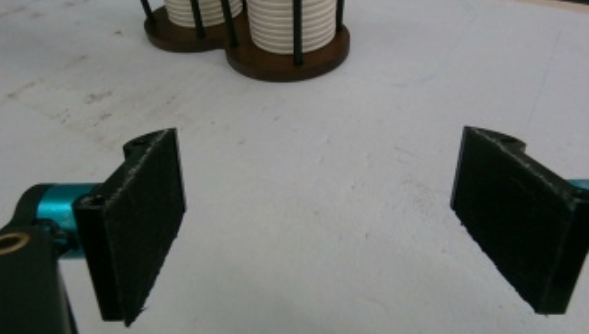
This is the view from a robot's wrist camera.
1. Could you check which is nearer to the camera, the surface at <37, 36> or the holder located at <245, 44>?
Closer: the holder located at <245, 44>
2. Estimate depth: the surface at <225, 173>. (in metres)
Approximately 0.230 m.
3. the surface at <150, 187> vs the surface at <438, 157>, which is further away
The surface at <438, 157> is the farther one.
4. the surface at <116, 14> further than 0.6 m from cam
Nope.
